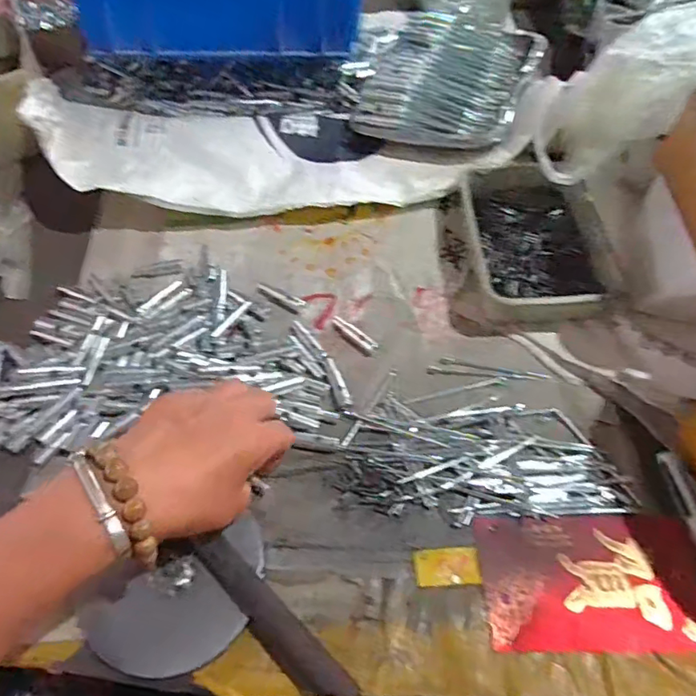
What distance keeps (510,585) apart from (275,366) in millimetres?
247

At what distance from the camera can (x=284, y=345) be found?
472 millimetres

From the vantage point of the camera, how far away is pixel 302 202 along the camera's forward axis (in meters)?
0.57

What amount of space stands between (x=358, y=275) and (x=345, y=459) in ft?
0.63

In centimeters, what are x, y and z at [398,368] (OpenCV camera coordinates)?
(4.4, 1.8, 47.0)

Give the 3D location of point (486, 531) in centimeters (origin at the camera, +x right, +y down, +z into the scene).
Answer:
(10.0, 13.3, 38.9)

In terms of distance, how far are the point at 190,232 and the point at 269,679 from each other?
1.399 feet

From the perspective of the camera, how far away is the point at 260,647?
0.34m

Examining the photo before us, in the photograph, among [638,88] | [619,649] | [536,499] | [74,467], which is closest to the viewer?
[74,467]

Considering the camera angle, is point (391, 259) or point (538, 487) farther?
point (391, 259)

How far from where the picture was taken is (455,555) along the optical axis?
38.0 centimetres

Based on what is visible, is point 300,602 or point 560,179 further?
point 560,179

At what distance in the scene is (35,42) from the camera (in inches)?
31.47

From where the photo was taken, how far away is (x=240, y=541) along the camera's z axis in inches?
14.81

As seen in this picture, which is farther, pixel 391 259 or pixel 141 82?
pixel 141 82

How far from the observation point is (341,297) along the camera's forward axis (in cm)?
51.5

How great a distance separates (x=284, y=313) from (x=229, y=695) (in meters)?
0.31

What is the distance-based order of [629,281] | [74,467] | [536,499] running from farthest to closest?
[629,281] → [536,499] → [74,467]

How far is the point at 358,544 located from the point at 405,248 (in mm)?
298

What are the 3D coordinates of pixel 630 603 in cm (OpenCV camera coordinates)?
(18.7, 17.0, 35.8)

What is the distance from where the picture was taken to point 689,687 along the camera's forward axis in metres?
0.33

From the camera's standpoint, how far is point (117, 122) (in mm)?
626

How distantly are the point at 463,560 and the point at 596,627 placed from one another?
90 millimetres
